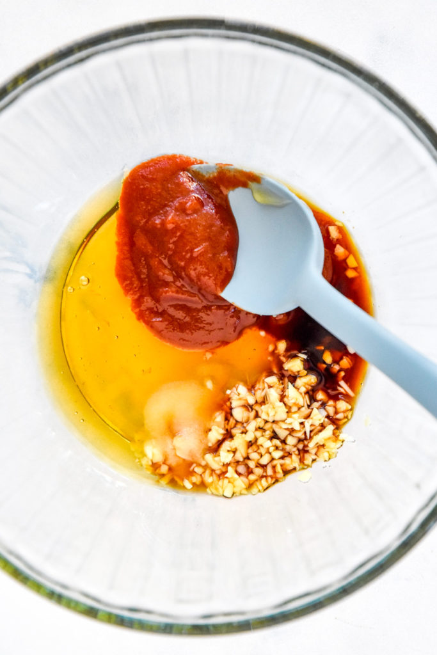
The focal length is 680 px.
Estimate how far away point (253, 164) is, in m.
0.212
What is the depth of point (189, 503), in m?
0.206
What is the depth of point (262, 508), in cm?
20.2
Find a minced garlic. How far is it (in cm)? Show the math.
Position in the image: (265, 432)
Endpoints: (164, 483), (345, 384)
Apparent size = √((345 − 164)² + (483 − 384)²) = 206 px
Physical size ≈ 6.0 cm
Depth = focal length × physical size / apparent size = 680 × 6.0 / 206 = 19.8 cm
